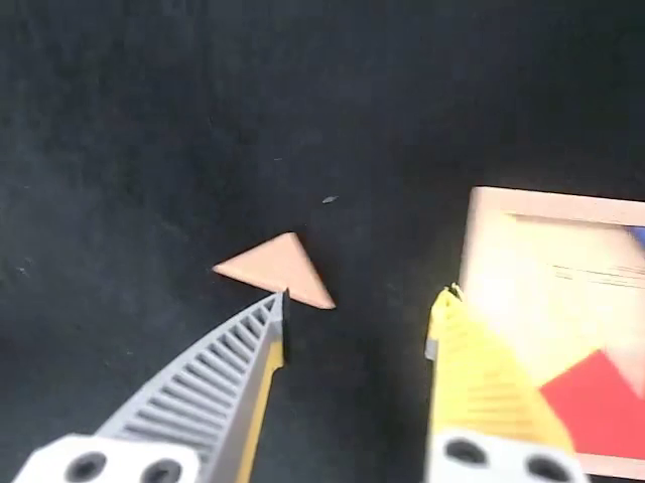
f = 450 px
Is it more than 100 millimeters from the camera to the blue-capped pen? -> The camera can't see the blue-capped pen from here.
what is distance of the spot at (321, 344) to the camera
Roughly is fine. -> around 217 millimeters
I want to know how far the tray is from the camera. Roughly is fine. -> around 199 millimeters
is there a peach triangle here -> yes
